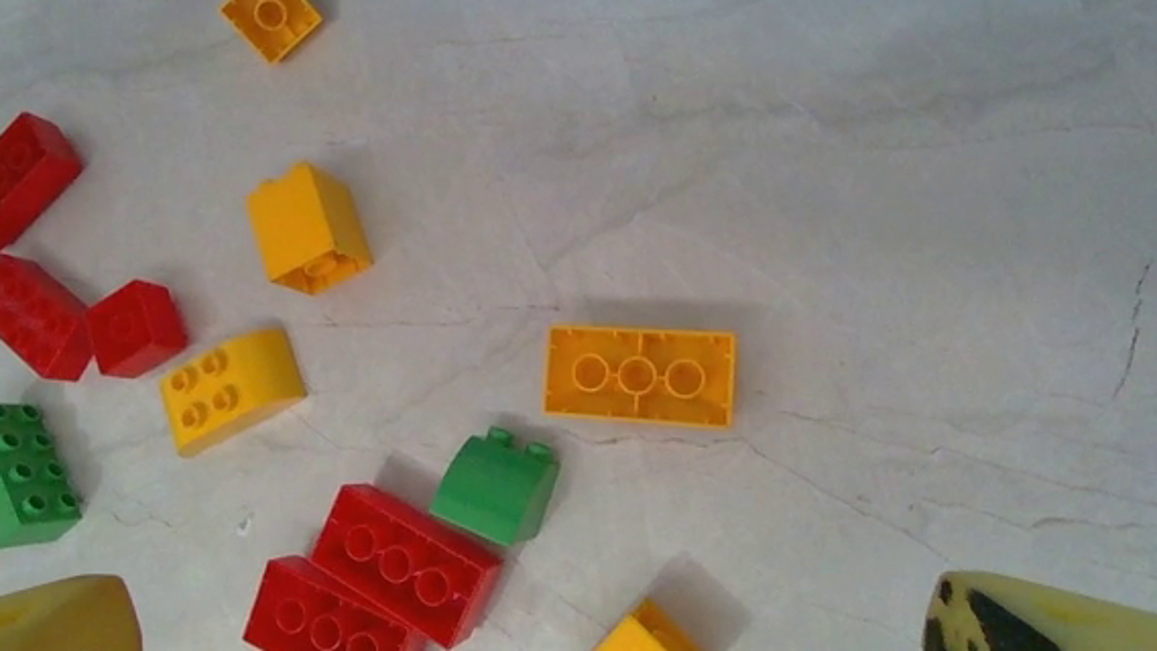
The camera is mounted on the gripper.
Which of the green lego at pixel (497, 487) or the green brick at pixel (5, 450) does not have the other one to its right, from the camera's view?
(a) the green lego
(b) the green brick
(a)
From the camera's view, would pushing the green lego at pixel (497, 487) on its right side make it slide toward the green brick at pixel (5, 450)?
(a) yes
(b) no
(a)
